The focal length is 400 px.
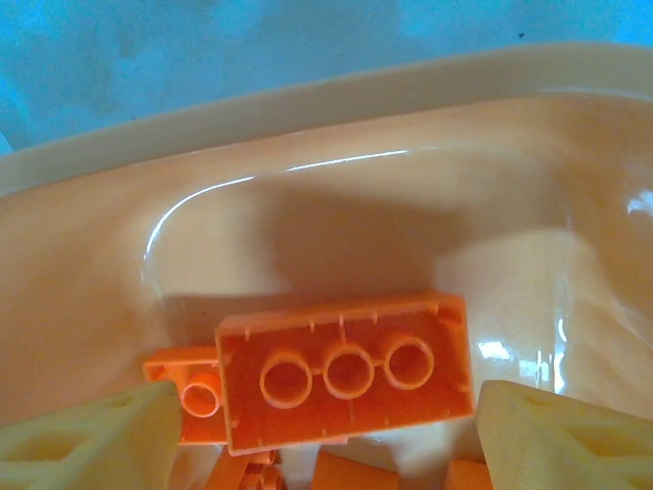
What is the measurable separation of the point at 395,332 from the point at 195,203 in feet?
0.232

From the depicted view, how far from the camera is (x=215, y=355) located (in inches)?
5.06

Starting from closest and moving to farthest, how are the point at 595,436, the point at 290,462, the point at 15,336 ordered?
the point at 595,436 → the point at 15,336 → the point at 290,462

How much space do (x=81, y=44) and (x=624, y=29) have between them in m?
0.145

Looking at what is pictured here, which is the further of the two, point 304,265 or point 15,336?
point 304,265

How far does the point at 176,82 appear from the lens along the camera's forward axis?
0.115 metres

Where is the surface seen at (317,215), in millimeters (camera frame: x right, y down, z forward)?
(-3, -10, 119)

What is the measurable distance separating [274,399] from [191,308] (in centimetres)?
5.0

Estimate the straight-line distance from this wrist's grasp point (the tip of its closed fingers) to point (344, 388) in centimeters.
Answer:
1.4

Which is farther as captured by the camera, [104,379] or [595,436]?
[104,379]

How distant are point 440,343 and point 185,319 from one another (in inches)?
3.34

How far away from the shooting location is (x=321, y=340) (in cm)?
11.0

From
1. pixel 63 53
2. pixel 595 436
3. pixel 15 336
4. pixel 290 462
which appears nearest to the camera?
pixel 595 436

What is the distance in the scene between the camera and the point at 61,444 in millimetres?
71

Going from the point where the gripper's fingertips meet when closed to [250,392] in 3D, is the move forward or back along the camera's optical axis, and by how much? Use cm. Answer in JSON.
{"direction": "forward", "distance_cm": 1.9}

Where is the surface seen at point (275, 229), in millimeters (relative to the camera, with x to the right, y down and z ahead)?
(-15, -6, 123)

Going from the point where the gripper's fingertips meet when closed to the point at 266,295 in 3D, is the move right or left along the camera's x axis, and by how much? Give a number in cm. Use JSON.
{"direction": "left", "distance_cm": 2.0}

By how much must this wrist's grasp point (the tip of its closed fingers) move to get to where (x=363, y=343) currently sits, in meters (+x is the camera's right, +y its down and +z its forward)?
(0.010, -0.009, 0.017)

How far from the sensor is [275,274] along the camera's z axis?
0.129m

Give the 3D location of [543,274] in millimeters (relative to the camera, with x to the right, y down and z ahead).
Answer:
(63, 7, 116)

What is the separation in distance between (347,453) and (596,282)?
0.105m

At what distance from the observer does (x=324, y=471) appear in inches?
5.80

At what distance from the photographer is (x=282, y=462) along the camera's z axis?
0.155m

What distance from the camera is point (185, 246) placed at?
129 millimetres

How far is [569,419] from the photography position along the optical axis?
0.071 meters

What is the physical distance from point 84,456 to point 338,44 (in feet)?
0.346
